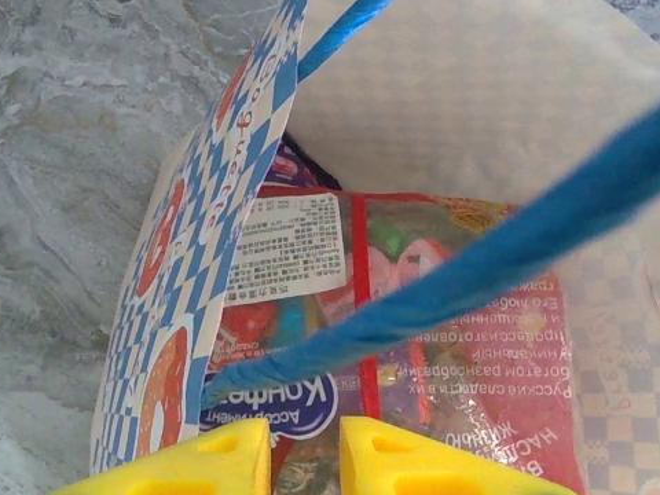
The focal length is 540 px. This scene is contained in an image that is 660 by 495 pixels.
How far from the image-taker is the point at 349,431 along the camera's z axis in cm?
8.3

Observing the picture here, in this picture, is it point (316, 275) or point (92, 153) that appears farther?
point (92, 153)

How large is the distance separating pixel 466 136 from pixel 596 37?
9.7cm

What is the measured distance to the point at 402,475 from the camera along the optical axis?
7.0 cm

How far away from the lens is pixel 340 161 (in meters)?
0.377

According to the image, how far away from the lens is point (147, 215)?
12.65 inches

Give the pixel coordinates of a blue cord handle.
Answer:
(508, 257)

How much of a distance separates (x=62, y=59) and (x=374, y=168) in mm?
233

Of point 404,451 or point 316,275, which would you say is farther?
point 316,275

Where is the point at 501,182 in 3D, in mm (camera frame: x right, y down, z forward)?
(100, -38, 322)

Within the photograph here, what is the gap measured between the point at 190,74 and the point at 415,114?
0.201m

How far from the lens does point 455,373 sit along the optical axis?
9.22 inches

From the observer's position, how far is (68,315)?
12.88 inches

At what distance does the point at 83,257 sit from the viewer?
340 mm

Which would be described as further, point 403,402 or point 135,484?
point 403,402

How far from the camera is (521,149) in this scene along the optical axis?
0.999ft

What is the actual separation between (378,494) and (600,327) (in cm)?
25.5

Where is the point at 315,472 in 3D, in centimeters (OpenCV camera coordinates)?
(-0.6, 9.1, 21.8)

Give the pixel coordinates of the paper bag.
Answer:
(171, 270)
